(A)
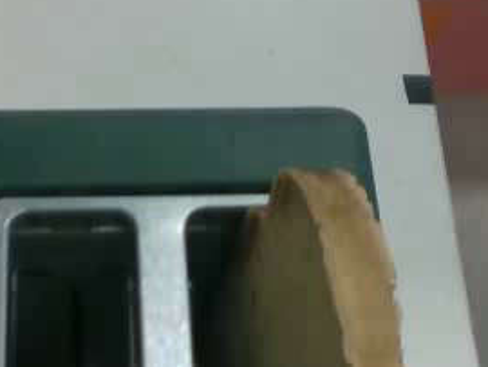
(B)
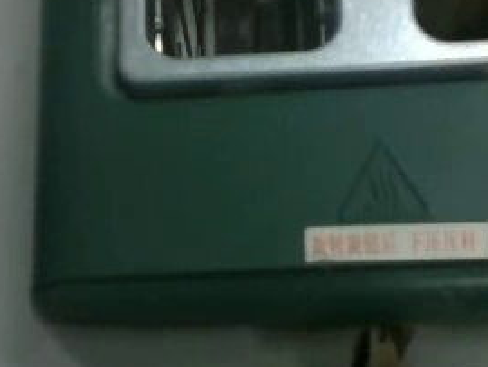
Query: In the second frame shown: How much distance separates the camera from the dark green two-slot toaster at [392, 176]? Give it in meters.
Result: 0.188
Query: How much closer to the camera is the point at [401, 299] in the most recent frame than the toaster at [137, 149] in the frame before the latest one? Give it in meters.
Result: 0.130
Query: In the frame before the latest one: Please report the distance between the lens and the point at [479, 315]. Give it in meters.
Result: 1.168
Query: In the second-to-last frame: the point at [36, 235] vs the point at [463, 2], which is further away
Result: point at [463, 2]
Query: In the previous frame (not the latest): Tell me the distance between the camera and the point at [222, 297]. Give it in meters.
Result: 0.332
